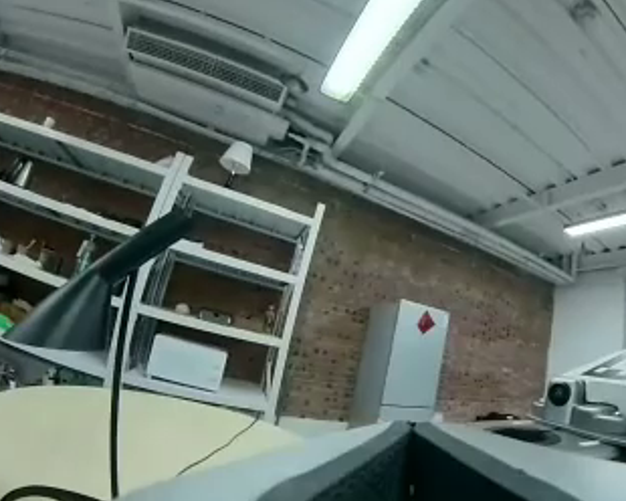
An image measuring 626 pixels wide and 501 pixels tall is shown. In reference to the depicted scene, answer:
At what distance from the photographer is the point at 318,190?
2.836 m

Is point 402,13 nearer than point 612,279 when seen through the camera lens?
Yes

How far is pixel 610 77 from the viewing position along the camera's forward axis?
1.083 meters

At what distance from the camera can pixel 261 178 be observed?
107.50 inches

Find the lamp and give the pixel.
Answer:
(87, 302)

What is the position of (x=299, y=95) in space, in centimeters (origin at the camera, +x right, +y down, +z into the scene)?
(-14.6, -123.2, 238.1)

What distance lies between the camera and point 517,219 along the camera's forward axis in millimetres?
2566

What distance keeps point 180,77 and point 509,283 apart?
12.974ft

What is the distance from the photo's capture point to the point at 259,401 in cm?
185.3

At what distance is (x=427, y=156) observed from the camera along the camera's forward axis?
8.349 ft

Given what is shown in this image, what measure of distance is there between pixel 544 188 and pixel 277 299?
2592 mm

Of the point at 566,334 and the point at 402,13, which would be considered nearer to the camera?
the point at 402,13

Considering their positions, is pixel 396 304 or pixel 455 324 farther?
pixel 455 324

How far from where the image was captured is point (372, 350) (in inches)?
94.52

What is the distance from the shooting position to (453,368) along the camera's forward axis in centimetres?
281.8

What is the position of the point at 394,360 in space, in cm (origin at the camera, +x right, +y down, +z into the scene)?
(57.8, 81.8, 209.6)

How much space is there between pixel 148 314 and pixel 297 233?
121.7 cm

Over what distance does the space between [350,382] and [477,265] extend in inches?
77.69
